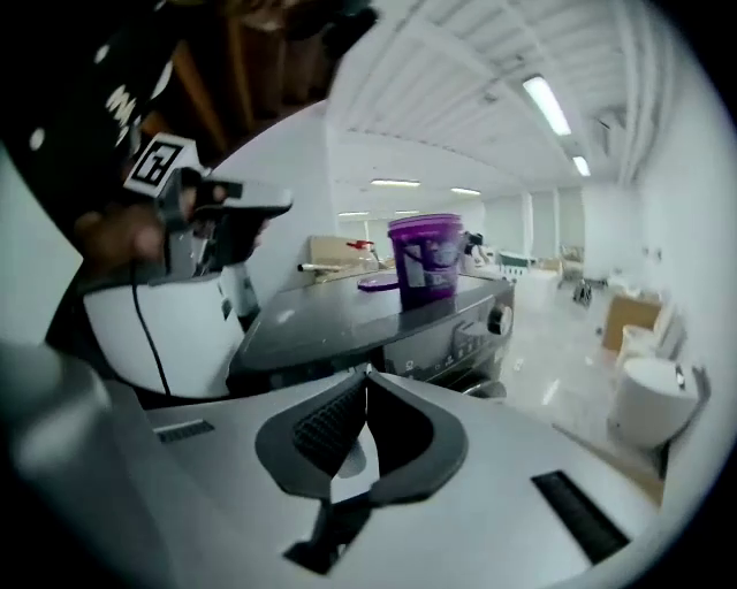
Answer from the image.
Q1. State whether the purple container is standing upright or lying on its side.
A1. Standing upright

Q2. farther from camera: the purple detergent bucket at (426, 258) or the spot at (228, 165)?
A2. the spot at (228, 165)

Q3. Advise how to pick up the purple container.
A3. Lift it by its handle or grip it firmly by the rim, keeping it upright in case there is something inside.

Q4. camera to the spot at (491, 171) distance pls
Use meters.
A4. 3.01 meters

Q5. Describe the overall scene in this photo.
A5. A wide fisheye view shows a bright white room with ceiling strip lights and a glossy floor. A purple bucket stands on a dark grey appliance with a control panel and a knob, behind the black gripper jaws in the foreground. On the left, a person in dark clothing holds a device with a black-and-white square marker on it.

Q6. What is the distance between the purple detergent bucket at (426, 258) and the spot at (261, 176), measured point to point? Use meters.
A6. 1.66 meters

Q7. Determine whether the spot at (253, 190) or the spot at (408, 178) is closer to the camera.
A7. the spot at (253, 190)

